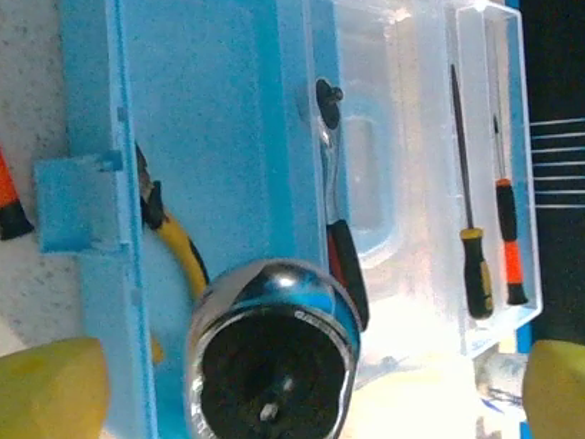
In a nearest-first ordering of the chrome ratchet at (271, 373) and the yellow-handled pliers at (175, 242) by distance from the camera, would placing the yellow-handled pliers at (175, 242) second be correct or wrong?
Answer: correct
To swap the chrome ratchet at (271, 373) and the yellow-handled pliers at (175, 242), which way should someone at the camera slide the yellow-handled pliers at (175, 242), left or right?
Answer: right
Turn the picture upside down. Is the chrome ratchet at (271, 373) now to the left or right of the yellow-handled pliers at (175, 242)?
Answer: left
